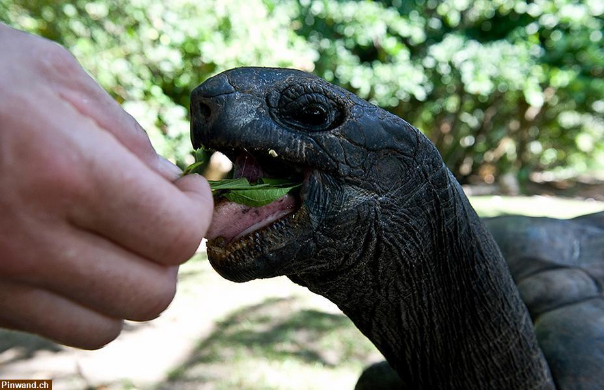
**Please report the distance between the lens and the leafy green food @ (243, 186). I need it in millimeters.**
It's about 337 millimeters away.

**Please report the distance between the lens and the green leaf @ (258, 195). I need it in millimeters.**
It's about 335 millimeters away.

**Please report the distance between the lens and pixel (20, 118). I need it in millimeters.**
It's about 234 millimeters away.

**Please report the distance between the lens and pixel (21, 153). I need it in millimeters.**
It's about 232 millimeters away.

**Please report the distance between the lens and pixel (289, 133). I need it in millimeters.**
It's about 340 millimeters away.

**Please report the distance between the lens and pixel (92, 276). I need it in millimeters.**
It's about 251 millimeters away.

